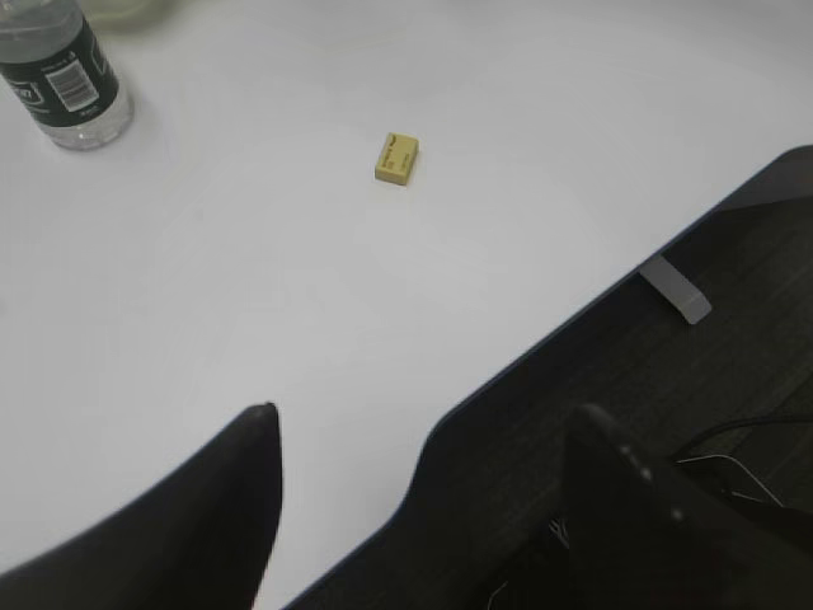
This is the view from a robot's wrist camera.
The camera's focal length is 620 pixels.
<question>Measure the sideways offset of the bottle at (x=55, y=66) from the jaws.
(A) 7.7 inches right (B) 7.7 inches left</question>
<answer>B</answer>
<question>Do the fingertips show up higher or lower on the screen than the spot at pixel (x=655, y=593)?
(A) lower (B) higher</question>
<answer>B</answer>
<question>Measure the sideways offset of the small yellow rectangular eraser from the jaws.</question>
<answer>0.4 inches left</answer>
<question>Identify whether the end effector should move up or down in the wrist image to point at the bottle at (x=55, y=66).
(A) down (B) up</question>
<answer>B</answer>
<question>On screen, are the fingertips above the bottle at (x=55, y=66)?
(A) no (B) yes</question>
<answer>A</answer>
